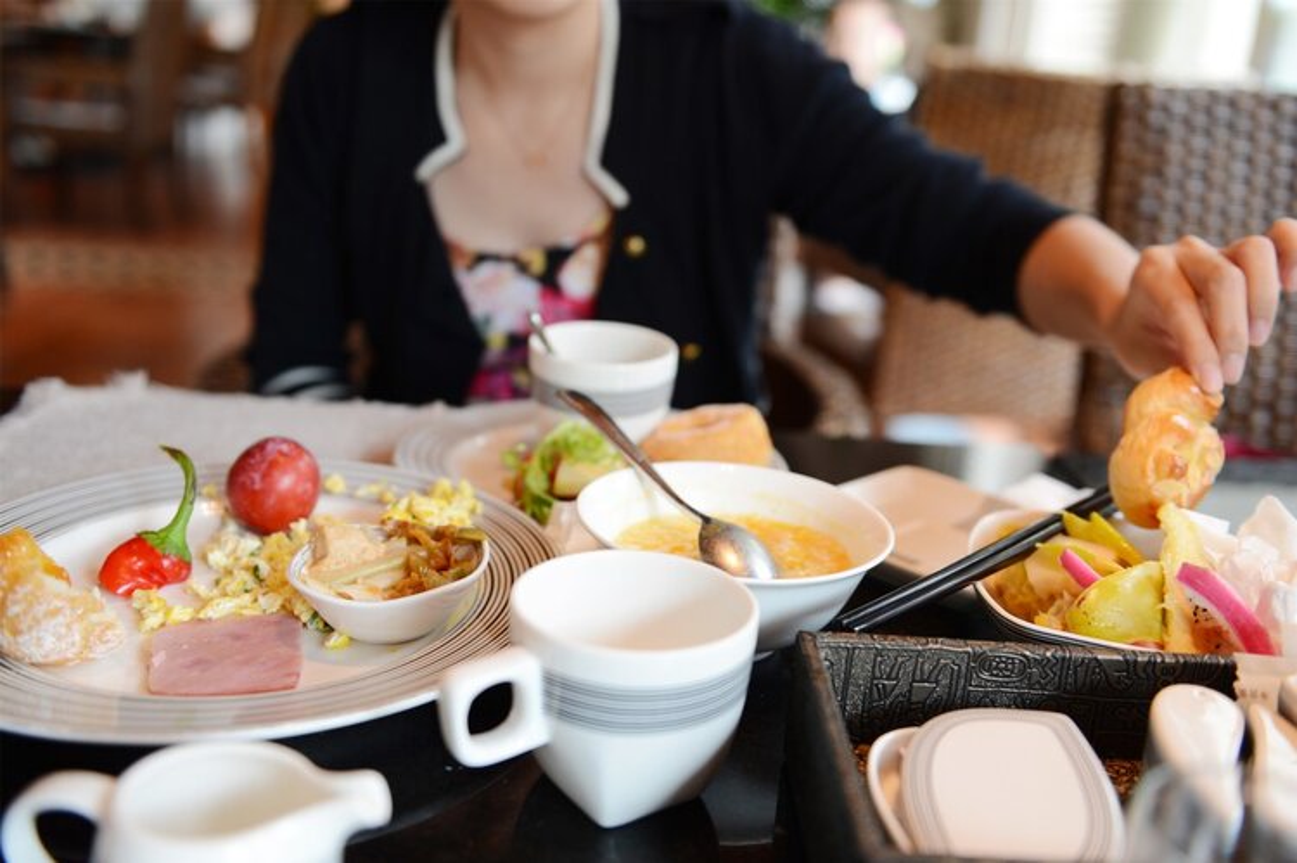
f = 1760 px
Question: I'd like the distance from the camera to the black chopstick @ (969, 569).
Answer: 31.8 in.

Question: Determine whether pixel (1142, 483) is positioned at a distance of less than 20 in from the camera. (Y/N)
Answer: N.

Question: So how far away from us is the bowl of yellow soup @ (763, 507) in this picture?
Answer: 34.7 in.

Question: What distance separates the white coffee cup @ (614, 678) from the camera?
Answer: 25.6 in.

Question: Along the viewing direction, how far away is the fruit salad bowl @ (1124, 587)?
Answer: 30.0 in.

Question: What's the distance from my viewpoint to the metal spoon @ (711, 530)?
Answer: 32.4 in.

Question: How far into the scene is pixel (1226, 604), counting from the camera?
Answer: 29.4 in.

